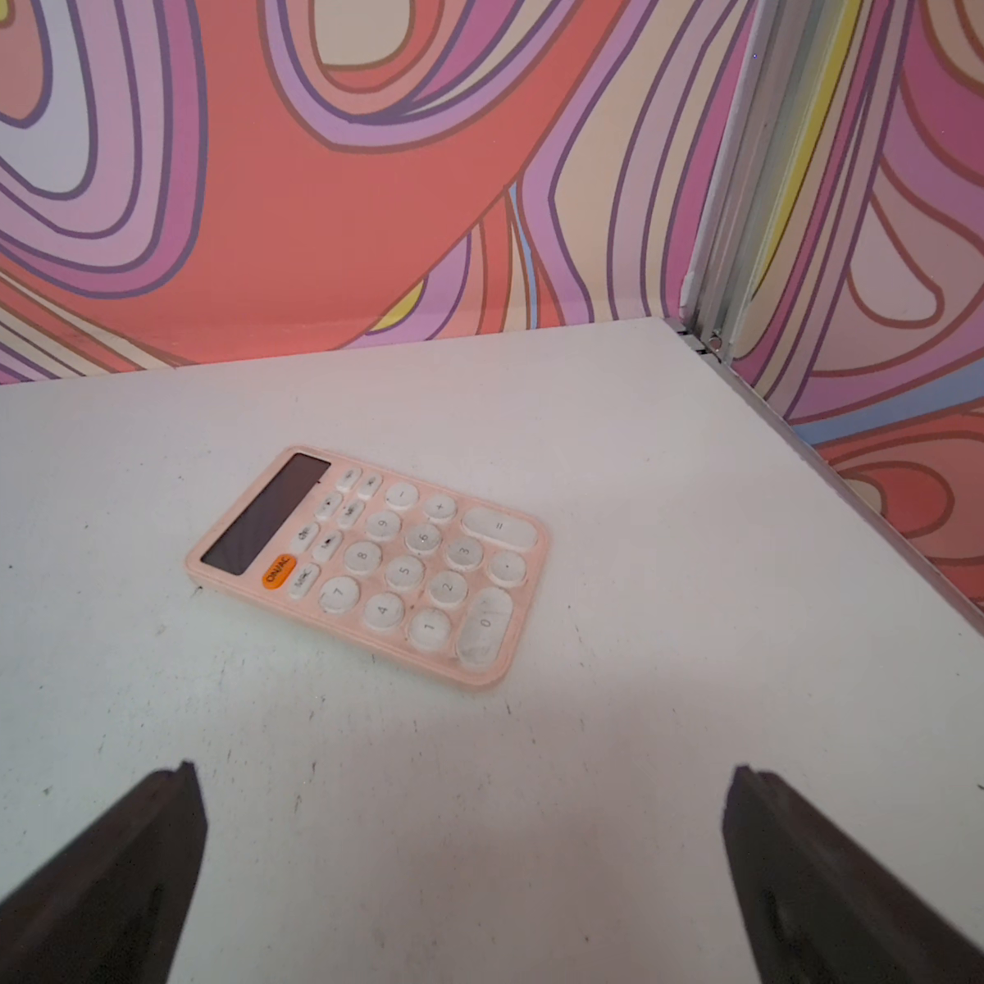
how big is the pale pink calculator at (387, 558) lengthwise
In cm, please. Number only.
14

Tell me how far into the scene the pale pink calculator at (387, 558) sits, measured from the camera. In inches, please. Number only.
9

